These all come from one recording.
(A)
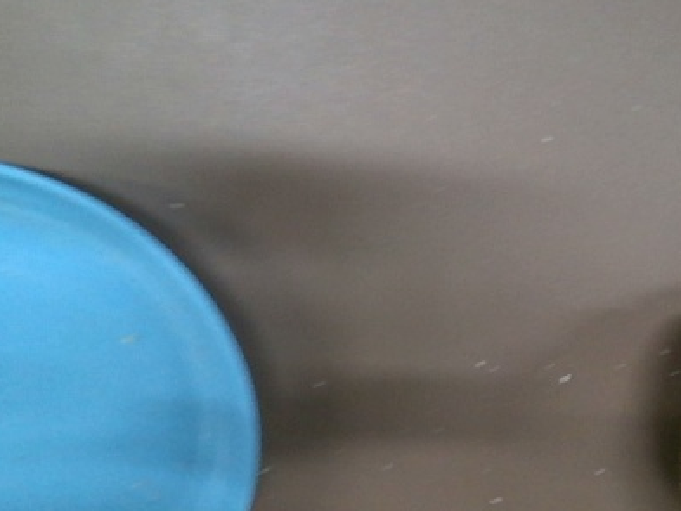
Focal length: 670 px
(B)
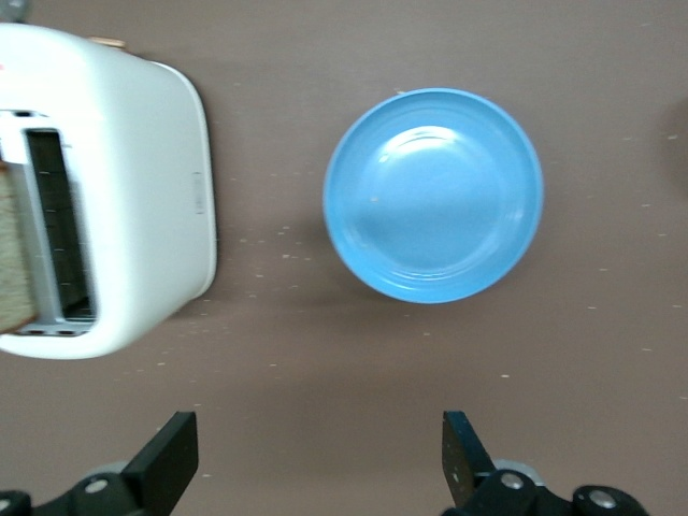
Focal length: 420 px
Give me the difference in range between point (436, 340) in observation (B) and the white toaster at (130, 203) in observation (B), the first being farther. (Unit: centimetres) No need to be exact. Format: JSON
{"estimate_cm": 17}
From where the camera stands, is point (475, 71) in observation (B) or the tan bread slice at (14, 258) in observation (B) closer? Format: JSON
{"estimate": "tan bread slice at (14, 258) in observation (B)"}
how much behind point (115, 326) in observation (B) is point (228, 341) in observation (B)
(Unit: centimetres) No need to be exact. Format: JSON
{"estimate_cm": 17}
